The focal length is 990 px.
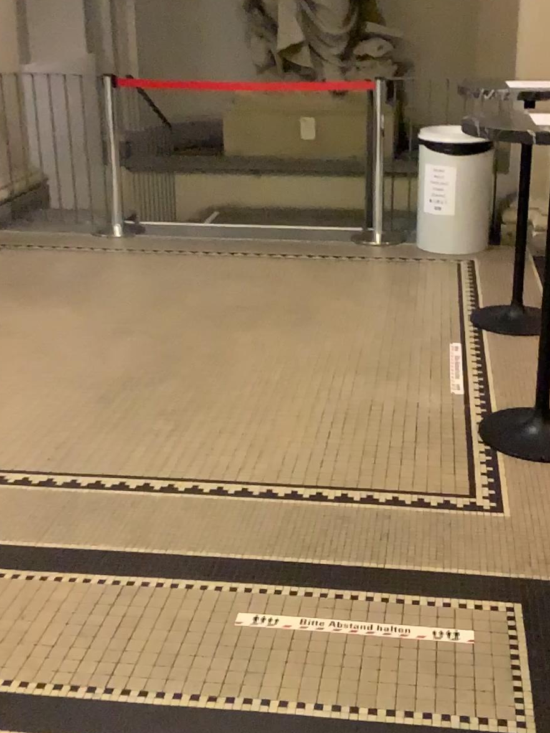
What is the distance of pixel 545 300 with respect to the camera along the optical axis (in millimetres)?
3347

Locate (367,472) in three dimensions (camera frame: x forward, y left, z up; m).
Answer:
(3.28, -0.30, -0.35)

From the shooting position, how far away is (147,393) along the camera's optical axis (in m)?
3.92

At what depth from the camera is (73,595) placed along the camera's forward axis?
2679 millimetres

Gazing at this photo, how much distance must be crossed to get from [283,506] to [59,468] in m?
0.79

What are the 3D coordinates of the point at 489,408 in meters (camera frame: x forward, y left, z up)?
(3.79, -0.82, -0.16)

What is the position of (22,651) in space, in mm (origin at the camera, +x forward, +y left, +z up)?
(2468, 600, -672)

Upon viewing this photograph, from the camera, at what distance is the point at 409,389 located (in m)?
3.92

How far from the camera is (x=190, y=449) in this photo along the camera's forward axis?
11.4 feet

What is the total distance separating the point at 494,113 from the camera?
416cm

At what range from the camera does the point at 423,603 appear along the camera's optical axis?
8.52ft

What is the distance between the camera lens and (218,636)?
2486 millimetres

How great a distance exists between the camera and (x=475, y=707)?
2229mm
